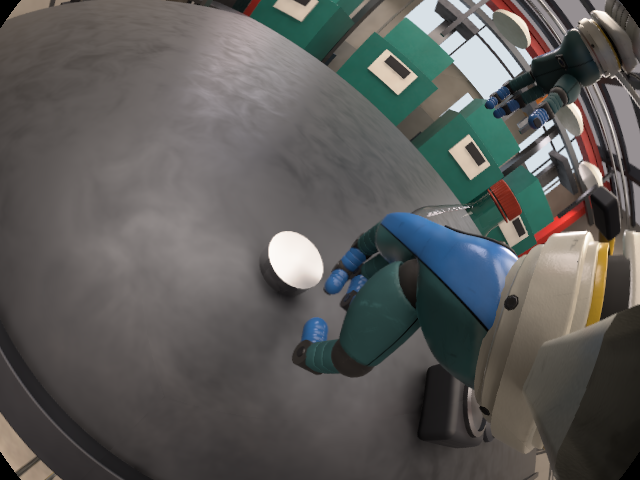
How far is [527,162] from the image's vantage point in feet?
10.700

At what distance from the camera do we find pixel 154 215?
0.466ft

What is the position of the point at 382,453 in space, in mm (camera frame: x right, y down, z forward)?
(58, 198, 144)

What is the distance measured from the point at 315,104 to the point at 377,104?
2.905 m

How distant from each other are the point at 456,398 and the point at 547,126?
5.664 m

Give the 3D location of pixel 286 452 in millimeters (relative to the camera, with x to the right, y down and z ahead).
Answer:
(-23, 145, 110)

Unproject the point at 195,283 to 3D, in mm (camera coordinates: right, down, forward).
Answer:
(-85, 30, 141)

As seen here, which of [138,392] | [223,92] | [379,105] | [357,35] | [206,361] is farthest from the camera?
[357,35]

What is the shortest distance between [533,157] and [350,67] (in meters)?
4.128

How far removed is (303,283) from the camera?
177mm

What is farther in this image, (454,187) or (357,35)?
(357,35)

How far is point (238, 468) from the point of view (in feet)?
0.284

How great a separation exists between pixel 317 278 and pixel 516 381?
0.166m

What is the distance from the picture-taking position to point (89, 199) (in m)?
0.108

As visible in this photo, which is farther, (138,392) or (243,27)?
(243,27)

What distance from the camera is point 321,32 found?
2277 mm

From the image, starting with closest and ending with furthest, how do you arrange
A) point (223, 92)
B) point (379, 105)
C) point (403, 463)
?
point (403, 463), point (223, 92), point (379, 105)

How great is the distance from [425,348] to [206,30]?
0.878 metres

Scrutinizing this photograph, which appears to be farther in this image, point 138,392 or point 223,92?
point 223,92

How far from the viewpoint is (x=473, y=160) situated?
264.7 centimetres

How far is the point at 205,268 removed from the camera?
0.496 ft

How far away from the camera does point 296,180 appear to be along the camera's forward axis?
273mm

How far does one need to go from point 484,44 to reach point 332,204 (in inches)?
200.13
